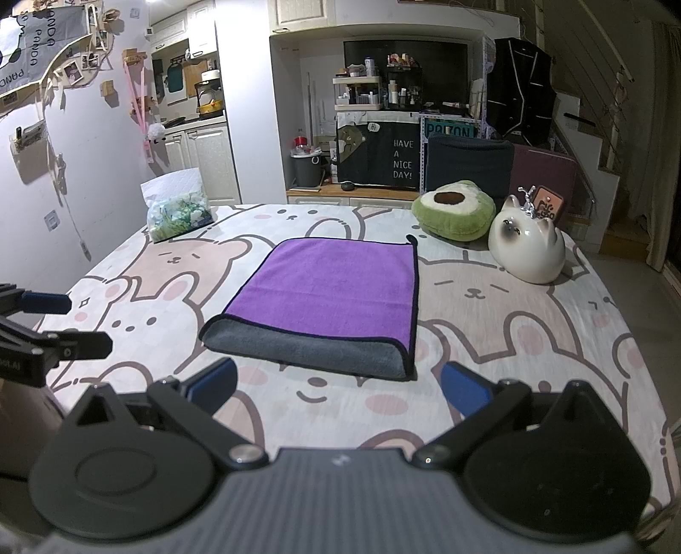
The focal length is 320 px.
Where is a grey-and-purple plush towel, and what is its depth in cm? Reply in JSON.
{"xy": [332, 304], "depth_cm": 48.2}
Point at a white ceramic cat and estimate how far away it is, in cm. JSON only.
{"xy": [526, 245], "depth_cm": 47.7}
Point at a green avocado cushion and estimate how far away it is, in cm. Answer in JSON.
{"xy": [459, 212], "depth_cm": 56.8}
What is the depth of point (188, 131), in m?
2.216
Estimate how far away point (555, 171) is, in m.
1.536
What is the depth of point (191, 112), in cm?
246.2
